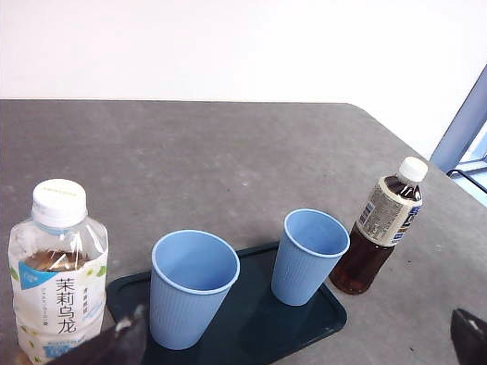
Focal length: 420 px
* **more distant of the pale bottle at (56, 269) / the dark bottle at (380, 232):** The dark bottle.
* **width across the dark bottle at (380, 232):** 6.2 cm.
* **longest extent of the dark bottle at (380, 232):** 21.3 cm.
